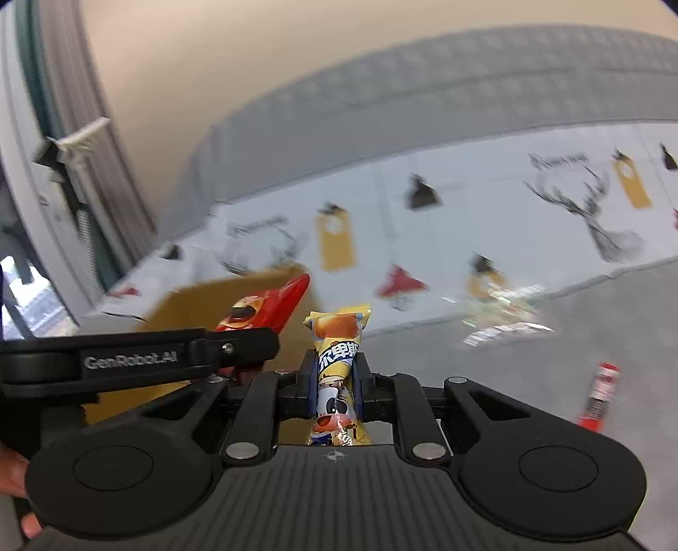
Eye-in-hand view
Distance of the spot at pixel column 265, row 181 from the lens? Tell me briefly.
Estimated at 61.9 centimetres.
Tell me which of the spot at pixel column 337, row 353 and the spot at pixel column 188, row 305 sits nearer to the lens. Tell me briefly.
The spot at pixel column 337, row 353, by the look of it.
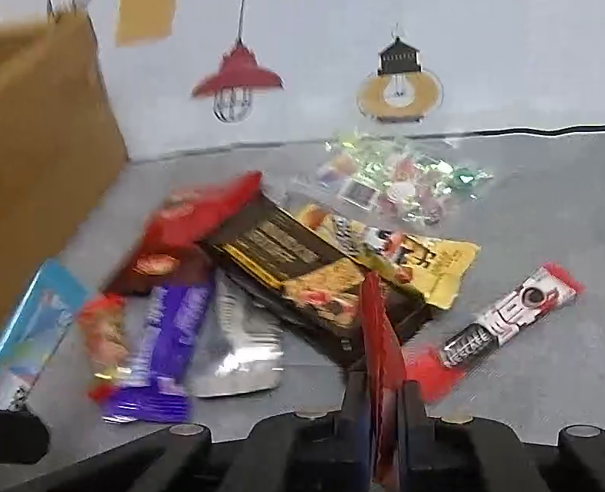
Distance of the spot at pixel column 151, row 338 from the lens? Tell me briefly.
Estimated at 28.0 centimetres.
Tell me which of the spot at pixel column 468, row 83 and the spot at pixel column 105, row 60 sits nearer to the lens. Tell me briefly.
The spot at pixel column 468, row 83, by the look of it.
